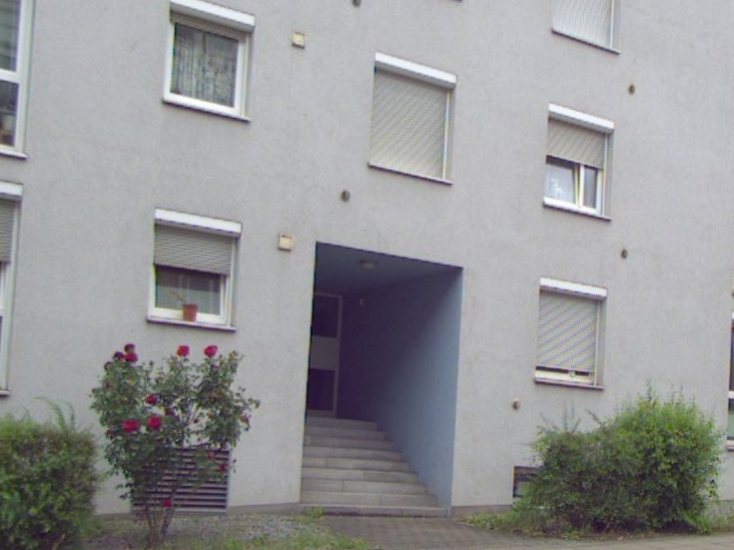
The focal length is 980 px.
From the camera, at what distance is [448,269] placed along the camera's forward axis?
15.3 metres

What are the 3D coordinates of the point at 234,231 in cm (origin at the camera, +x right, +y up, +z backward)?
(-176, 54, -1339)

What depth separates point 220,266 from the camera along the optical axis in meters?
13.4

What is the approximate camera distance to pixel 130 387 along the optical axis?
1151 cm

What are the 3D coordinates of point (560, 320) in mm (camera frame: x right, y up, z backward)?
(3213, -730, -16172)

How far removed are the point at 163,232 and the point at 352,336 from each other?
18.2 feet

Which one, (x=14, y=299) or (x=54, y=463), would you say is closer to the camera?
(x=54, y=463)

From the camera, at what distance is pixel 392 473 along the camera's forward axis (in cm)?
1529

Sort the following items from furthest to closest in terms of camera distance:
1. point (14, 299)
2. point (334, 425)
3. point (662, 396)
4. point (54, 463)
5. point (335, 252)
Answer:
point (334, 425) > point (335, 252) > point (662, 396) > point (14, 299) > point (54, 463)

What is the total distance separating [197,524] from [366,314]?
6542mm

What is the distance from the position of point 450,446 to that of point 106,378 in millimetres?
5793

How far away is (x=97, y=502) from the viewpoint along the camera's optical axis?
1211 centimetres

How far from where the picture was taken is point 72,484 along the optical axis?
9726 millimetres

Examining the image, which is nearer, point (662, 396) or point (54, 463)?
point (54, 463)

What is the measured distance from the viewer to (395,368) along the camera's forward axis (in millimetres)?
16274

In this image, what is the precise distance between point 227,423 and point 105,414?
1.34 metres

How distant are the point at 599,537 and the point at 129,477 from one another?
574 cm

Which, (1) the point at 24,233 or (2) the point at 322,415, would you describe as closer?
(1) the point at 24,233

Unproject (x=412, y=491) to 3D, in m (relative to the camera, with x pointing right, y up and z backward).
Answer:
(0.70, -3.17, -14.70)

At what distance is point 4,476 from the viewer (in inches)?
363

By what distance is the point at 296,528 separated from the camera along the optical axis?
37.7 ft

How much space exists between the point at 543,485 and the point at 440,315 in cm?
337

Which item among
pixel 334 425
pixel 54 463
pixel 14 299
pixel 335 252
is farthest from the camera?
pixel 334 425
